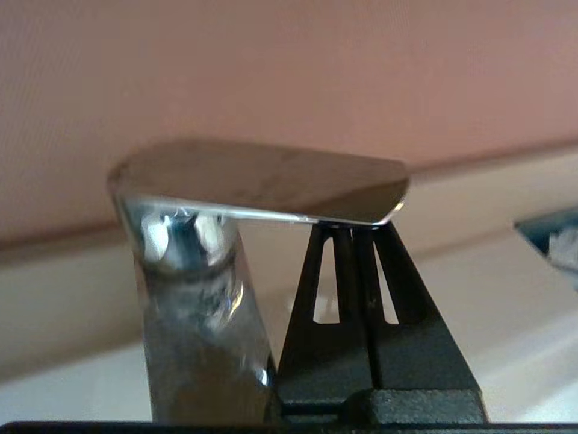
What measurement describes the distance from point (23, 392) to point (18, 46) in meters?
0.203

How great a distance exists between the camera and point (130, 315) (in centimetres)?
25.9

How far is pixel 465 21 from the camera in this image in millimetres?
209

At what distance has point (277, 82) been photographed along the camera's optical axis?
0.651ft

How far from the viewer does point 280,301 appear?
0.949ft

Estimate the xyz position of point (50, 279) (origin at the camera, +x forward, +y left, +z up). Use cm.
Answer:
(21.9, 13.0, -3.4)

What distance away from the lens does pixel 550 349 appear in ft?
0.880

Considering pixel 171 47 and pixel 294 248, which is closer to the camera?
pixel 171 47

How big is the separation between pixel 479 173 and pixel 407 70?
112mm

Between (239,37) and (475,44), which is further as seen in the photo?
(475,44)

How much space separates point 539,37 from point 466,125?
0.217 ft

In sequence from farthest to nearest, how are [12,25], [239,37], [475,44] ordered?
[475,44], [239,37], [12,25]

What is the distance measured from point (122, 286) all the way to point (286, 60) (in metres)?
0.161

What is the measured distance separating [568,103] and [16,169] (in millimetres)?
357

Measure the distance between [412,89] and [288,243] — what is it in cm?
12.1

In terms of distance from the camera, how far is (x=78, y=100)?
6.88 inches

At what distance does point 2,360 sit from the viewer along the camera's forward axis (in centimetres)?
24.3

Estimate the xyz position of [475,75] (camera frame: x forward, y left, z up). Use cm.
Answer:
(23.7, -11.7, 8.8)

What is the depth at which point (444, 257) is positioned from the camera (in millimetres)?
327

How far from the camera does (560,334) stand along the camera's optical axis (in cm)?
27.5

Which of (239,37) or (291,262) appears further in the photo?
(291,262)

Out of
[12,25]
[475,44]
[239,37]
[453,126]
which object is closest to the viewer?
[12,25]

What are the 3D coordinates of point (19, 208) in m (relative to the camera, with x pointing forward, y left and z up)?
(0.199, 0.132, 0.004)
